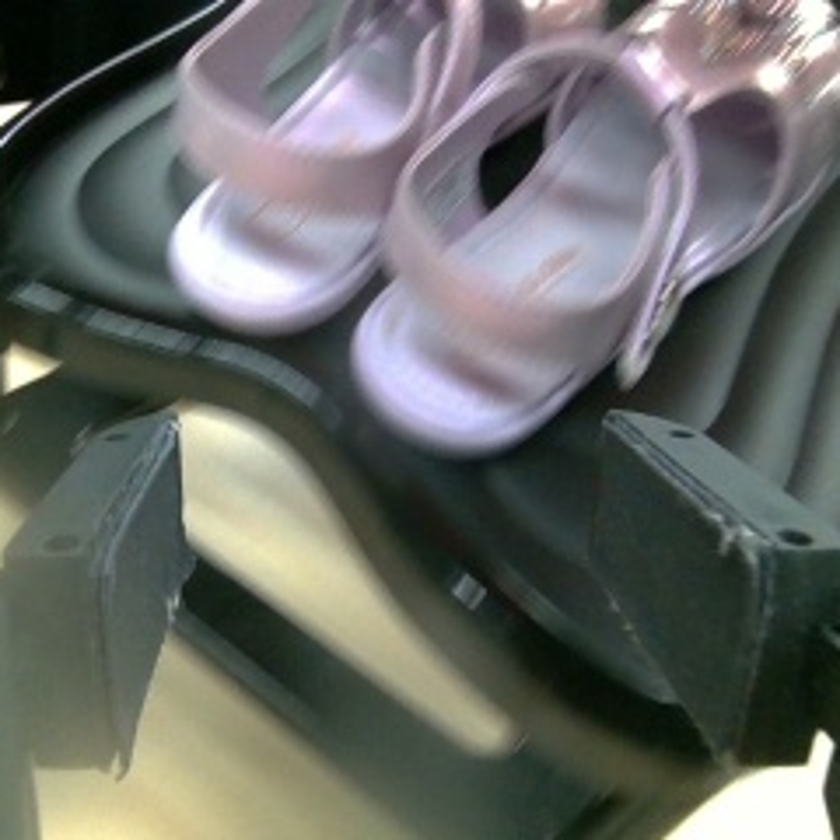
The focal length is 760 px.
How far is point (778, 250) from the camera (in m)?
0.221
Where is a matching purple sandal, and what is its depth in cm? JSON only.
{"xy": [554, 253], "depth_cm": 20.5}
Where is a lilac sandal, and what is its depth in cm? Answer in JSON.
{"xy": [708, 113], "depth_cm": 20.5}
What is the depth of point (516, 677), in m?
0.149
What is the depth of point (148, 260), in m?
0.221
